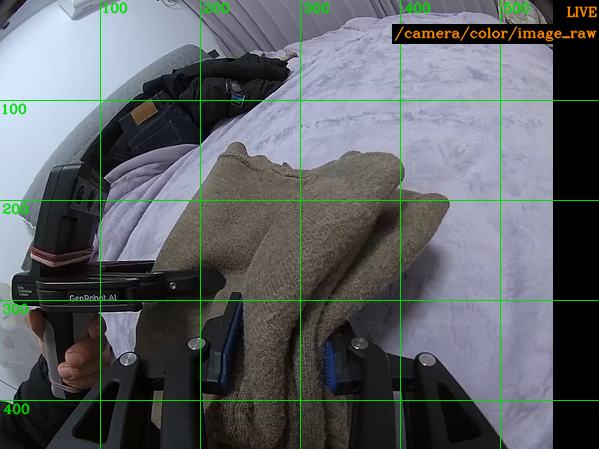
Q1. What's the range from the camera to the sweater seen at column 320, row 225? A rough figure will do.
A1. It's about 100 mm away.

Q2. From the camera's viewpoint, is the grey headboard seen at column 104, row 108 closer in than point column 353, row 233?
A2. No.

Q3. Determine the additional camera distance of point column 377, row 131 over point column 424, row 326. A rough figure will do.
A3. 166 mm farther.

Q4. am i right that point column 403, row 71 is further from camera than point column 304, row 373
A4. Yes.

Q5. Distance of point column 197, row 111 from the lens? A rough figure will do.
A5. That's 648 mm.

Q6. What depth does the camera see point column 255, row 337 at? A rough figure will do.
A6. 81 mm from the camera.

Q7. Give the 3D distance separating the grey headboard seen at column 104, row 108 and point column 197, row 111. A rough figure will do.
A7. Around 803 mm.

